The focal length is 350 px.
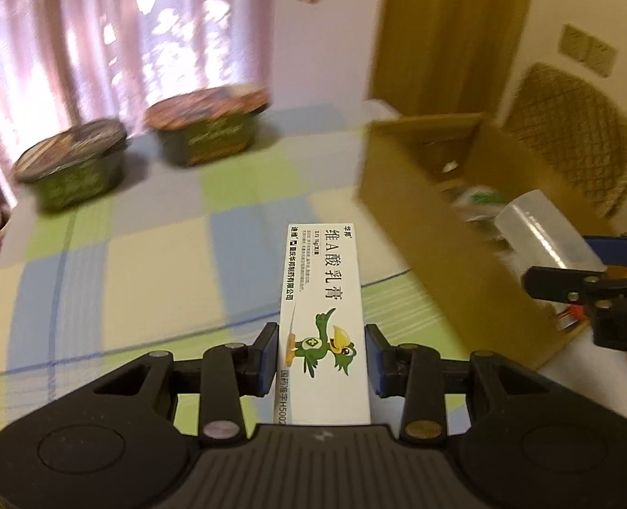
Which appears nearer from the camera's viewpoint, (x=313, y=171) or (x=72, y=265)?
(x=72, y=265)

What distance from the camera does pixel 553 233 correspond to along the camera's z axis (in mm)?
165

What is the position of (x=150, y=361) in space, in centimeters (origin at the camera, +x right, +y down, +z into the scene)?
(-4.7, 3.1, 8.9)

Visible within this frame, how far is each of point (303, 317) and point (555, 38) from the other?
3.343 feet

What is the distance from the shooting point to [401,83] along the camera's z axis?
738mm

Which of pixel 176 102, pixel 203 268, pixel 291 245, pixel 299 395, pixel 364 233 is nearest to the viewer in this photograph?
pixel 299 395

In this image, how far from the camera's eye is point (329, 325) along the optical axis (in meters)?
0.147

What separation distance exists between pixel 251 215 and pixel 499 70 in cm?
86.8

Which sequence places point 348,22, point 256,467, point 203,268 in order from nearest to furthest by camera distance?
point 256,467 < point 203,268 < point 348,22

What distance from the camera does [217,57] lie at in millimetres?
1258

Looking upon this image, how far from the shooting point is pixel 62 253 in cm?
38.9

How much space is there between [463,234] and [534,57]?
849mm

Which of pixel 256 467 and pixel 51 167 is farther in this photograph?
pixel 51 167

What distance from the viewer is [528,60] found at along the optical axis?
0.745 metres

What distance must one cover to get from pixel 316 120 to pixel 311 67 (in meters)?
0.453

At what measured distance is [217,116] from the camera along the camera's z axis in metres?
0.472

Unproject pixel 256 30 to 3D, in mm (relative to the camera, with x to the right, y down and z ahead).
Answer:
(-247, -935, 1217)

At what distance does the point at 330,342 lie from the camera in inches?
5.56

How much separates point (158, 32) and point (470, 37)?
1150 mm

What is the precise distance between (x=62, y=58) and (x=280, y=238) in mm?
1271

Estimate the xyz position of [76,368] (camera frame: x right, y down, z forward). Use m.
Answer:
(-0.254, 0.123, 0.292)

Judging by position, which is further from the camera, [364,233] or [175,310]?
[364,233]

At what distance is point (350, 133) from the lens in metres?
0.632
